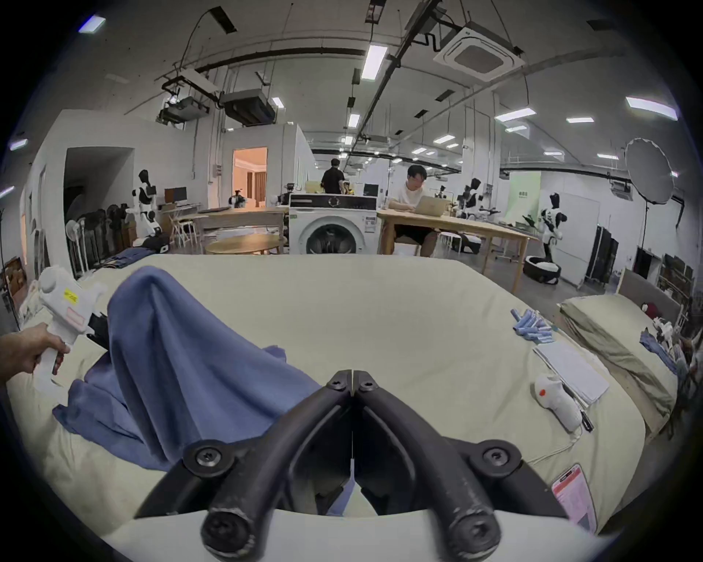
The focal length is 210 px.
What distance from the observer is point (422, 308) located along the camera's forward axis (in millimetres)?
516

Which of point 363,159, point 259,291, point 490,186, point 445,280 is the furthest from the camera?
point 363,159

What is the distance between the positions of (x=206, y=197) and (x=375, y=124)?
714.7 centimetres

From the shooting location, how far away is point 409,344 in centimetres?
37.9

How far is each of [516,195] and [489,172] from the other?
6.139ft

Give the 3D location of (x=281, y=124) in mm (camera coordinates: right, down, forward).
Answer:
(-2062, -4579, 4753)

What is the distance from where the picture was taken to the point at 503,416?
21.0cm

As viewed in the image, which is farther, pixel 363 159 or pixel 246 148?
pixel 363 159

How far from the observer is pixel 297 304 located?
1.623 feet

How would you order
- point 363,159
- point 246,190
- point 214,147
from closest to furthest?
point 214,147, point 246,190, point 363,159

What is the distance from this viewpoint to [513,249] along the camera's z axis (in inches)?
151.49

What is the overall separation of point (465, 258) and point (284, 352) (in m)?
3.900

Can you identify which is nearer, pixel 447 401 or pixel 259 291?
pixel 447 401

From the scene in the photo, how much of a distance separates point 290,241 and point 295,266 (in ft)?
2.196

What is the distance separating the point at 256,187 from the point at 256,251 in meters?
5.642

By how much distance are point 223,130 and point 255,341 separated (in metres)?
7.134

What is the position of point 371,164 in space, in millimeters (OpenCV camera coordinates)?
(766, -4454, 7154)

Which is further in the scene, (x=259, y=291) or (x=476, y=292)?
(x=476, y=292)

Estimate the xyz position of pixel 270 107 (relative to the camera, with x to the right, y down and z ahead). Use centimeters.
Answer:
(-224.8, -484.8, 417.6)

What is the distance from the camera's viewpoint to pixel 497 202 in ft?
16.781

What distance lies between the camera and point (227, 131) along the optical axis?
4444mm

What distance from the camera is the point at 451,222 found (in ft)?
4.581

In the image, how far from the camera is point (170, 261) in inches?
29.20
